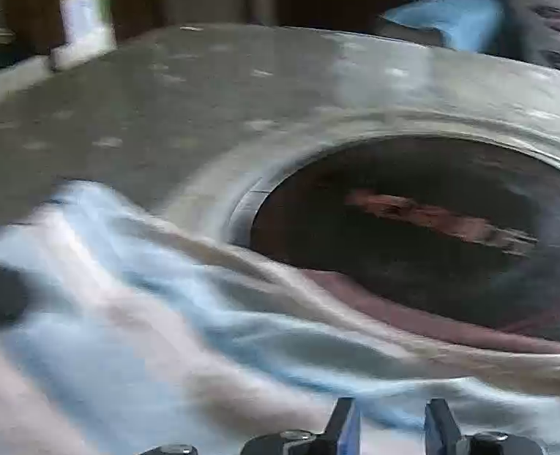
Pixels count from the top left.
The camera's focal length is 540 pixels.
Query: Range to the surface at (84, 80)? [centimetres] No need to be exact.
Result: It's about 72 cm away.
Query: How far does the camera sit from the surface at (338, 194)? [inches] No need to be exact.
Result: Approximately 14 in.
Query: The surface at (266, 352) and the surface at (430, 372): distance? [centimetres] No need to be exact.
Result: Roughly 7 cm in a straight line.
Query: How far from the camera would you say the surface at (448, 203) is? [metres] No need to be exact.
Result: 0.33 m.
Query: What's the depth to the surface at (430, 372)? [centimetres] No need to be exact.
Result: 21 cm, roughly.
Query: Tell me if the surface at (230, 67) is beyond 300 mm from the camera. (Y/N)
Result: Y
